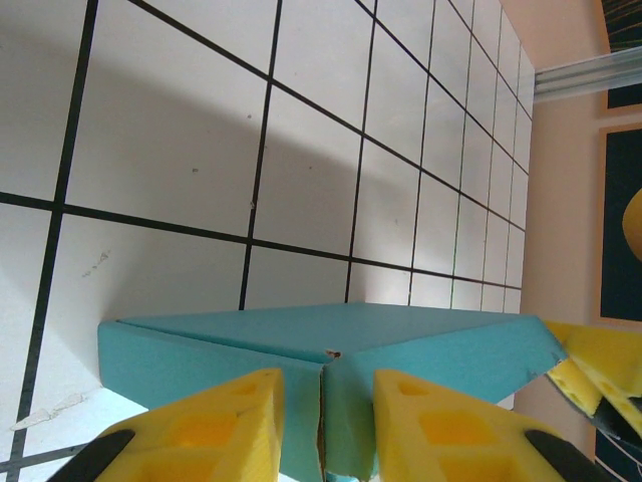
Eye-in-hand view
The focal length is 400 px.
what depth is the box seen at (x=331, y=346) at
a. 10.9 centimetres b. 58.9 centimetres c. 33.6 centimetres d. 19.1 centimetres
a
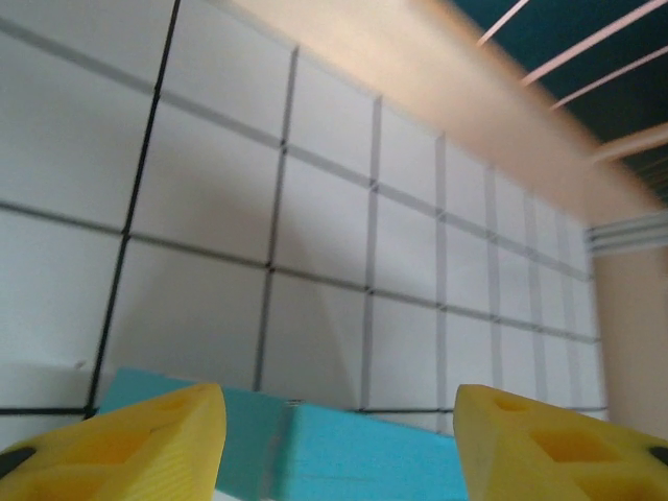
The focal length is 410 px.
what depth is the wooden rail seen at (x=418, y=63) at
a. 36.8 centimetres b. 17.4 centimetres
a
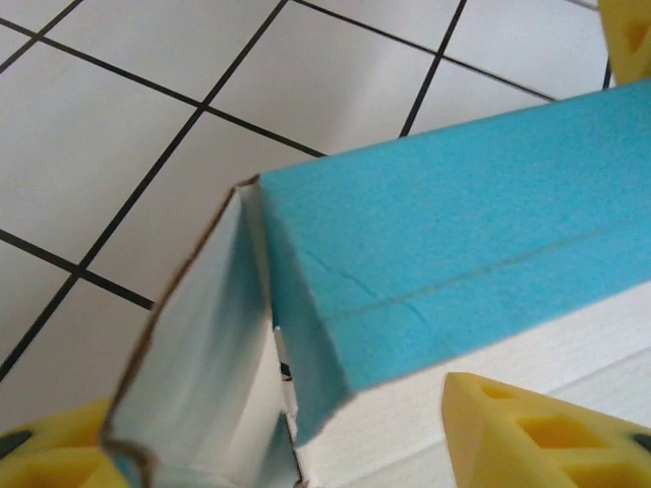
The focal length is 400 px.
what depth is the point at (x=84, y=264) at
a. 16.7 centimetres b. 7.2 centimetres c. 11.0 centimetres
a
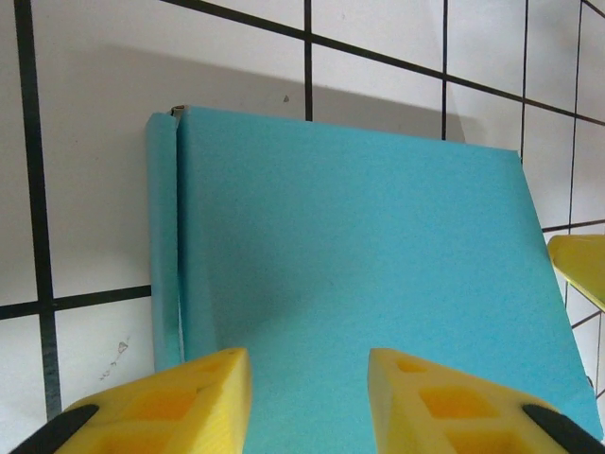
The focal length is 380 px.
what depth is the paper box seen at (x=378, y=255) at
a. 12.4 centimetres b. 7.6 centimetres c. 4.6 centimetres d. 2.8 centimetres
a
